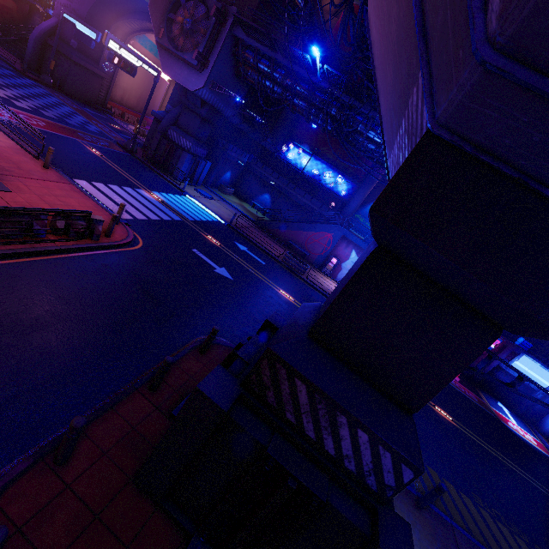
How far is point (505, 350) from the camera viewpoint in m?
24.1

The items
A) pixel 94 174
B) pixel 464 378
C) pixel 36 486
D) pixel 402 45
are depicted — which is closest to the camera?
pixel 402 45

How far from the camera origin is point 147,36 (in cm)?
3406

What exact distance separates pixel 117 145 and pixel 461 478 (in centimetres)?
3327

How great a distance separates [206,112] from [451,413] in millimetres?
29191

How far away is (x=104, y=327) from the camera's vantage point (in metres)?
7.90

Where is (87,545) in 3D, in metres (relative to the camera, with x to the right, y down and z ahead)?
(-2.86, 4.13, 4.19)

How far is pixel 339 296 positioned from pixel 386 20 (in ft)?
17.2

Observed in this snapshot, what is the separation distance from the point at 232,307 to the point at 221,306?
0.65 m

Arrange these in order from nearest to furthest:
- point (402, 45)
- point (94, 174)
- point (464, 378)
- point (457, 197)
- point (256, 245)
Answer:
point (457, 197), point (402, 45), point (94, 174), point (256, 245), point (464, 378)

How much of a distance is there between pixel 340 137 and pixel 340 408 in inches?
863

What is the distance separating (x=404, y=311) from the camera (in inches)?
166

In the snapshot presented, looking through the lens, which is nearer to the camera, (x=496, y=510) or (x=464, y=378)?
(x=496, y=510)

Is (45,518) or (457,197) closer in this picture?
(457,197)

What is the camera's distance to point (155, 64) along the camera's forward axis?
39.6 metres

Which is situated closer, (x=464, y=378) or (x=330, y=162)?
(x=464, y=378)

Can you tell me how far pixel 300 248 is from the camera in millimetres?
27656

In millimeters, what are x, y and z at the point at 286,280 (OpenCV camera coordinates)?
(848, 408, 20109)

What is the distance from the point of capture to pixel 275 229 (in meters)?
28.7

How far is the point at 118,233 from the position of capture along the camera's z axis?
12.2 metres

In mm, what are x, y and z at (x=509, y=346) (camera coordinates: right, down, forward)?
(20459, 6246, 23938)

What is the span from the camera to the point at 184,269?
13148 millimetres

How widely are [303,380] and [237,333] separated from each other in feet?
23.4
